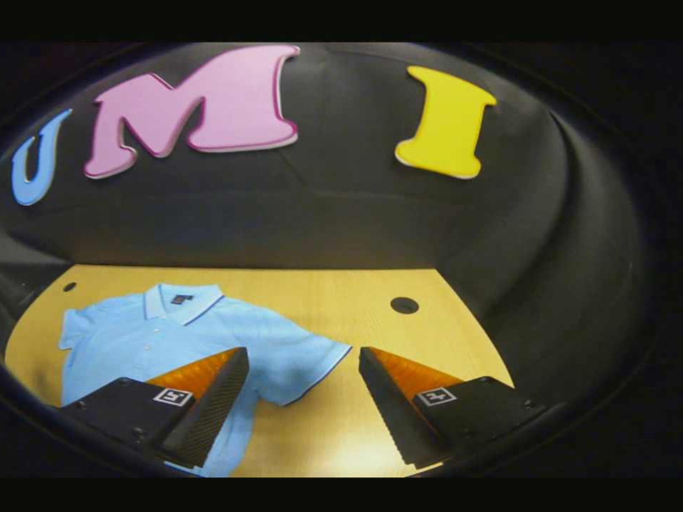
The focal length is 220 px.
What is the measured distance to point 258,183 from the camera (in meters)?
0.361

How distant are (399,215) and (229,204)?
363 millimetres

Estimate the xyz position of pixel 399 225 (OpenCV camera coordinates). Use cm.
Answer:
(13.7, -8.1, 48.7)

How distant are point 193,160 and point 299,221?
26.8 centimetres

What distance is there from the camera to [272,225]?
1.449ft

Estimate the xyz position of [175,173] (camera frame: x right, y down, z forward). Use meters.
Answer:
(-0.308, -0.197, 0.290)

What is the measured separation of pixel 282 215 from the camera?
42.6 centimetres

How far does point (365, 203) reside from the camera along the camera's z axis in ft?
1.417

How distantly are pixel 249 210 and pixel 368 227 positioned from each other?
0.850 feet

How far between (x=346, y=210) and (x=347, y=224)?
0.130ft

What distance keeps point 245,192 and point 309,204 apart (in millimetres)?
129

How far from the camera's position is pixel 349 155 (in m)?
0.347

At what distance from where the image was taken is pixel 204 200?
14.12 inches

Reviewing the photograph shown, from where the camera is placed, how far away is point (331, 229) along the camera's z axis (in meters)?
0.472

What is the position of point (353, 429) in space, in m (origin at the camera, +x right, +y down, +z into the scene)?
(0.038, 0.291, 0.215)

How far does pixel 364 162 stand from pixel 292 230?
0.226 m

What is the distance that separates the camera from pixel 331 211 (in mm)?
437

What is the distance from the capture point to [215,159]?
299mm
